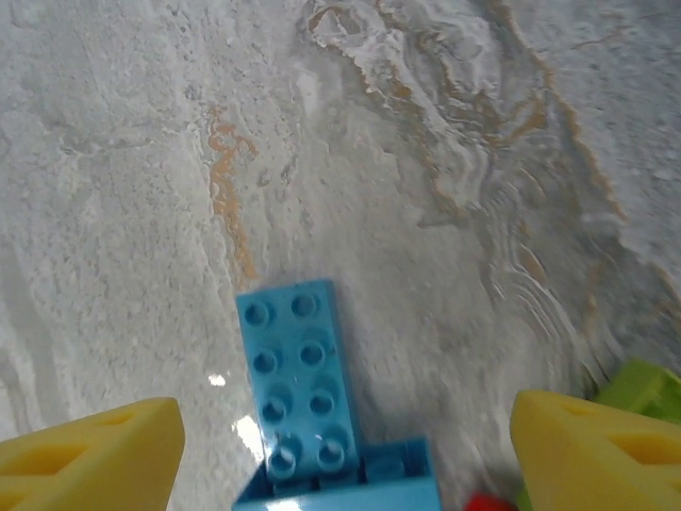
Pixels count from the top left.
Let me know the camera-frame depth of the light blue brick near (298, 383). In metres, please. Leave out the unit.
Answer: 0.14
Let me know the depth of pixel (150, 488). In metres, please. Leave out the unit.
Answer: 0.08
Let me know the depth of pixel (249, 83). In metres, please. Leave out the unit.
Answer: 0.17
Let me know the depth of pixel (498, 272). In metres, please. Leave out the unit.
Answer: 0.15
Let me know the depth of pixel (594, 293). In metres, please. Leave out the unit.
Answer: 0.15
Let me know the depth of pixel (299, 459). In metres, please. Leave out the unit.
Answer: 0.13
